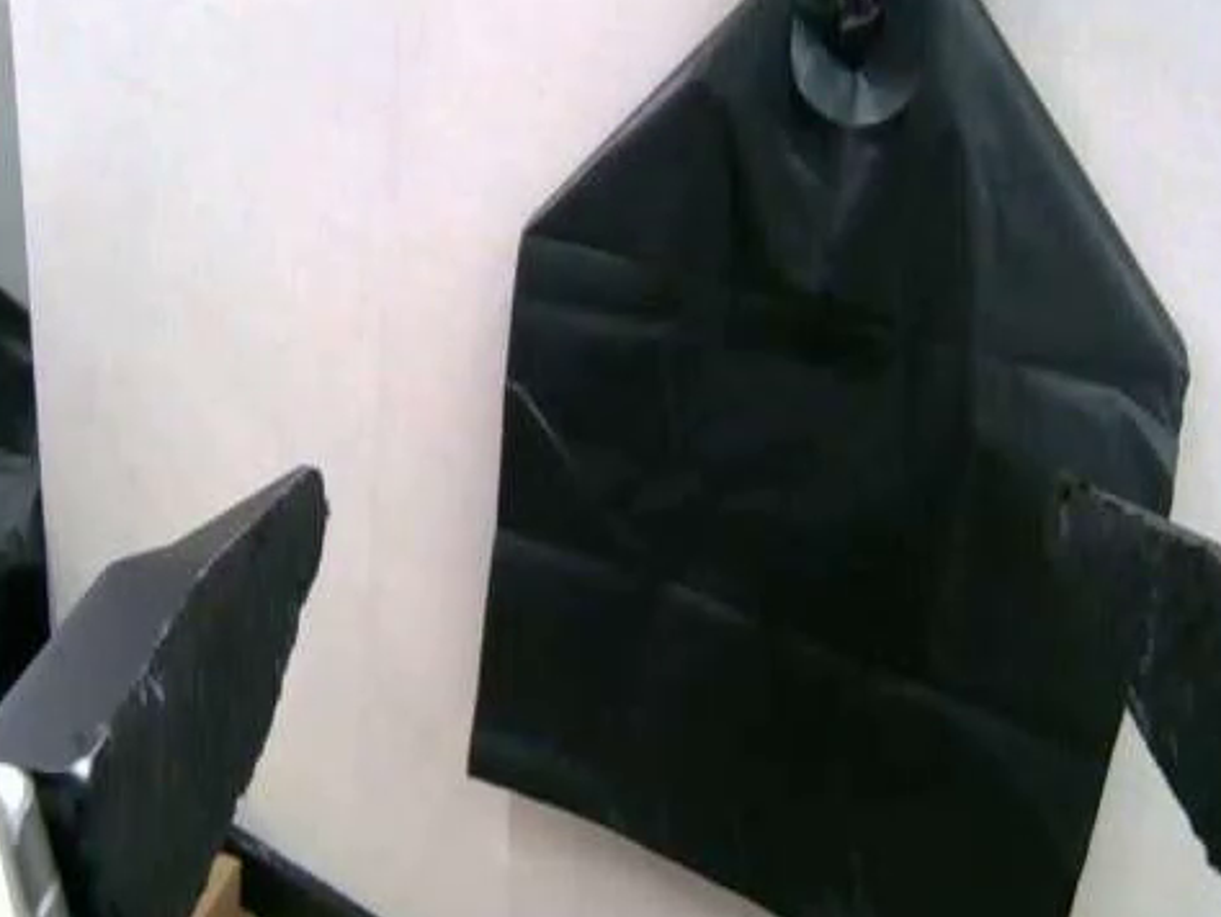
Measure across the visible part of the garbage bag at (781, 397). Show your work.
True size ≈ 30.7 cm
Edges: (510, 336), (1171, 487)
Apparent size = √((1171 − 510)² + (487 − 336)²) = 678 px
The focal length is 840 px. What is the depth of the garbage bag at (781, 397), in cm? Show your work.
Depth = focal length × true size / apparent size = 840 × 30.7 / 678 = 38.0 cm
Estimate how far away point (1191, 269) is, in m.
0.336
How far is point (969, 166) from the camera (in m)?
0.349
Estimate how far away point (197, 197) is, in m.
0.559
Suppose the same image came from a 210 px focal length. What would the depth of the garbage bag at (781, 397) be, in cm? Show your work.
Depth = focal length × true size / apparent size = 210 × 30.7 / 678 = 9.5 cm
